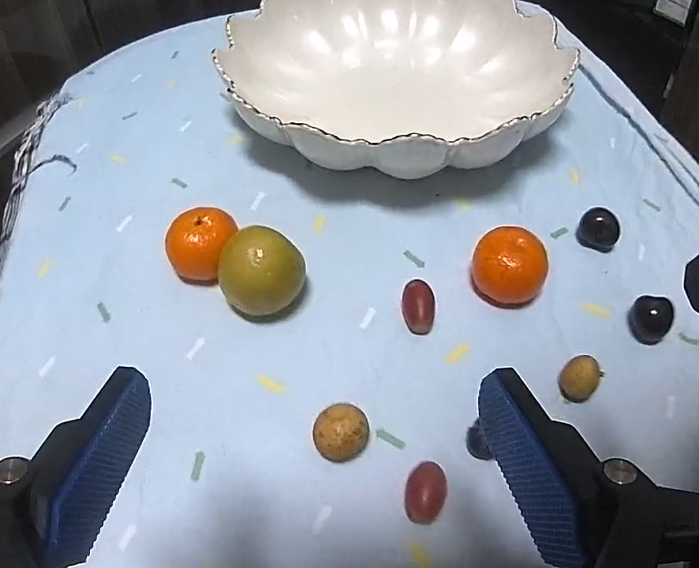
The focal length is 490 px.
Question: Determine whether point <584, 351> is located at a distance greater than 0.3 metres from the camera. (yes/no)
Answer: no

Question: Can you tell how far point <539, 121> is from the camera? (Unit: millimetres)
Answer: 288 millimetres

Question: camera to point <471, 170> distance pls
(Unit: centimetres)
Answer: 33.7 centimetres

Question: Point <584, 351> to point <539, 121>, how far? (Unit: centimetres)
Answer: 14.9 centimetres

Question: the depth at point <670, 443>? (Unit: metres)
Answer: 0.211 metres

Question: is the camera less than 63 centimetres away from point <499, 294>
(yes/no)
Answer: yes

